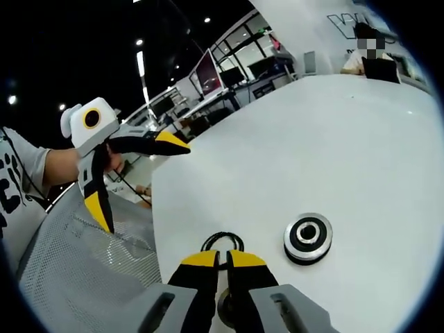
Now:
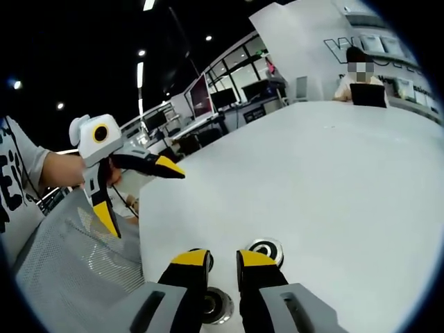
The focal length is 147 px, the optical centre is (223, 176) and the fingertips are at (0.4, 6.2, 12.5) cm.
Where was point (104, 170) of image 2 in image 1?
[101, 158]
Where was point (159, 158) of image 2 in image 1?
[159, 134]
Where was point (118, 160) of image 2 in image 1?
[116, 144]
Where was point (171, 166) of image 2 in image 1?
[174, 140]
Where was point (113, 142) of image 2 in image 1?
[107, 126]
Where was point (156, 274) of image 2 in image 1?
[168, 272]
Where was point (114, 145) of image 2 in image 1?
[108, 129]
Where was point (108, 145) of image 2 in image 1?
[102, 129]
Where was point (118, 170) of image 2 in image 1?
[117, 155]
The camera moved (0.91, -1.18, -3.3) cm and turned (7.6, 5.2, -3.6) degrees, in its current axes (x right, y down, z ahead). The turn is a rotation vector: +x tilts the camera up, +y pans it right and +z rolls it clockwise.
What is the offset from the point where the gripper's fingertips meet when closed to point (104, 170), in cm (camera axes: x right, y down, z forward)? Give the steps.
In image 1: (101, 158)
Lens distortion: too large to triangulate
Estimated depth ≈ 17.7 cm
Right of the camera ≈ -19.0 cm
Down from the camera ≈ -1.0 cm
Offset = (right, down, depth) − fingertips = (-19.0, -1.0, 17.7) − (0.4, 6.2, 12.5) = (-19.4, -7.2, 5.2) cm
Would the fingertips close on that exact spot? no
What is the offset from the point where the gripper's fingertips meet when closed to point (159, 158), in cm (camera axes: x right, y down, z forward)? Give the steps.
In image 1: (159, 134)
Lens distortion: too large to triangulate
Estimated depth ≈ 20.1 cm
Right of the camera ≈ -9.5 cm
Down from the camera ≈ -2.7 cm
Offset = (right, down, depth) − fingertips = (-9.5, -2.7, 20.1) − (0.4, 6.2, 12.5) = (-9.9, -8.9, 7.6) cm
Would the fingertips close on that exact spot? no
